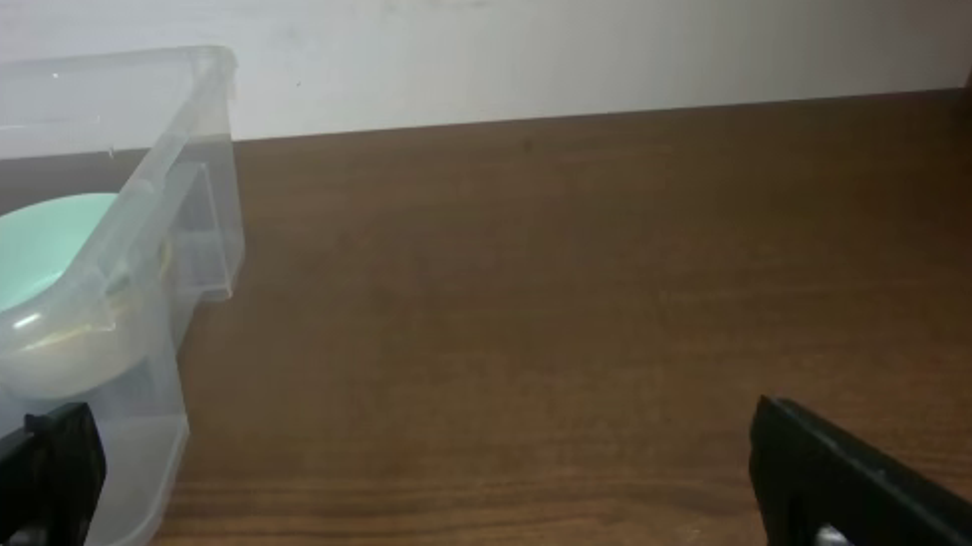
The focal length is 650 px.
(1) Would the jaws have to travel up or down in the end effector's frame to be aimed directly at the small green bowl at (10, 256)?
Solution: To aim directly at the small green bowl at (10, 256), the end effector must shift, in its own frame, down.
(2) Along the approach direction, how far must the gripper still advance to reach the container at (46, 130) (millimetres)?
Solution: Estimated 329 mm.
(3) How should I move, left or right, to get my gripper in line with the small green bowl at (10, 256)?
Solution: Easy: left.
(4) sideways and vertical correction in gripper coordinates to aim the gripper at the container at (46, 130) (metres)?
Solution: To line the gripper up with the container at (46, 130) in its own frame, it should move 0.241 m left and 0.062 m down.
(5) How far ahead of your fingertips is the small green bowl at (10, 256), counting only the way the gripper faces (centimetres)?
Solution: Something like 24.1 cm.
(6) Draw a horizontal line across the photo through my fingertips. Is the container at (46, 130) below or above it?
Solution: The container at (46, 130) appears above the fingertips in the photo.
